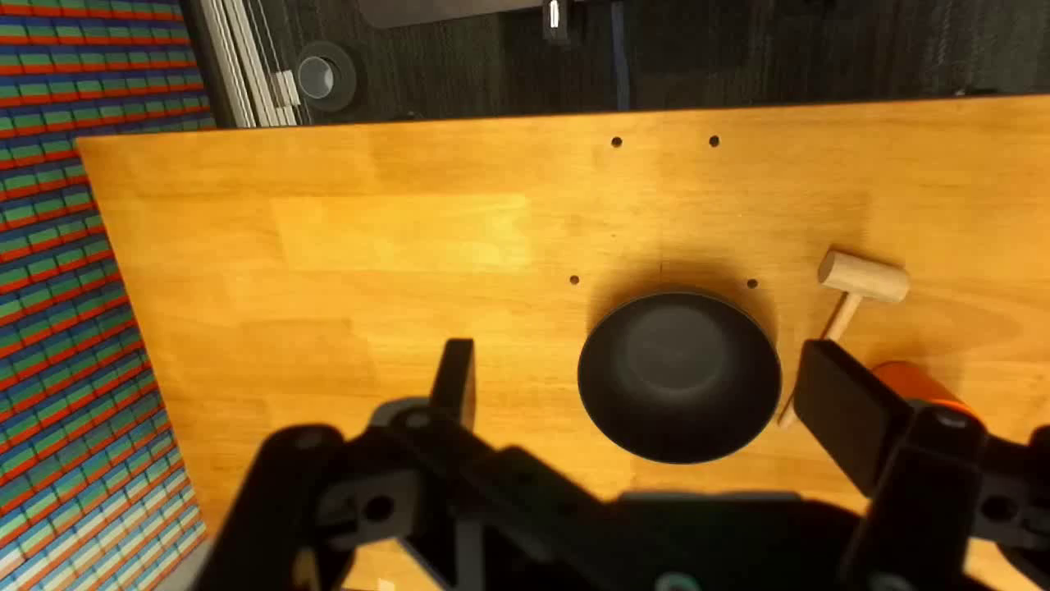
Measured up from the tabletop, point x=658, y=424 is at 3 centimetres.
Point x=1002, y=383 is 0 centimetres above the tabletop.
